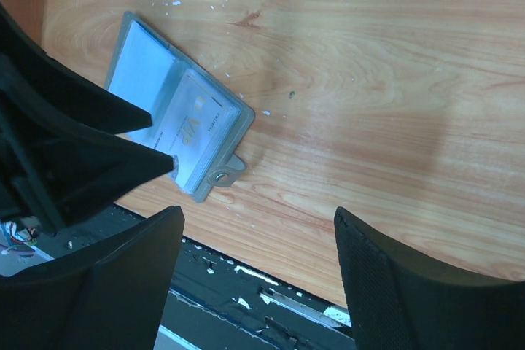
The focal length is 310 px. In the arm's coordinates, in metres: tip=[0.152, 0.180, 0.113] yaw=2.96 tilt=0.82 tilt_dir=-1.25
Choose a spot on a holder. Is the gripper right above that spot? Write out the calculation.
Holder: at (181, 109)
Spot straight below the gripper: (321, 178)
Offset right in the image ≈ -0.122 m
Offset up in the image ≈ 0.053 m
Image right, in the arm's axes = (cos(yaw), sin(yaw)) = (cos(2.96), sin(2.96)) = (-0.984, 0.181)
Image up, in the arm's axes = (-sin(yaw), cos(yaw)) = (-0.181, -0.984)
Move = offset right × image right + offset up × image up = -0.122 × (-0.984, 0.181) + 0.053 × (-0.181, -0.984) = (0.110, -0.074) m
Goal = tip + move = (0.152, 0.180) + (0.110, -0.074) = (0.262, 0.106) m
Distance to move = √(0.110² + (-0.074)²) = 0.133 m
Lined up (within 0.02 m)? 0.133 ≥ 0.02, so no
